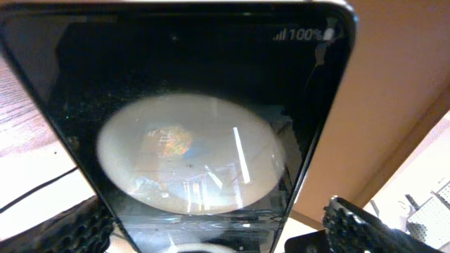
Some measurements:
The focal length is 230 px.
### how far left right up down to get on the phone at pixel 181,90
0.4 inches to the left / 2.1 inches up.

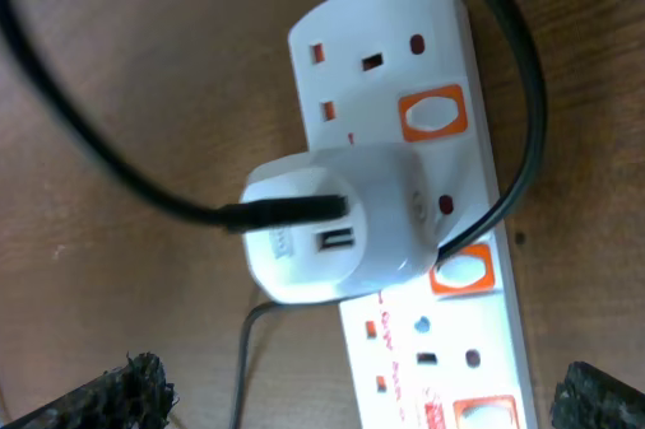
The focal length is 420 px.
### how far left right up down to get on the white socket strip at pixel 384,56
0.2 inches to the right / 2.6 inches up.

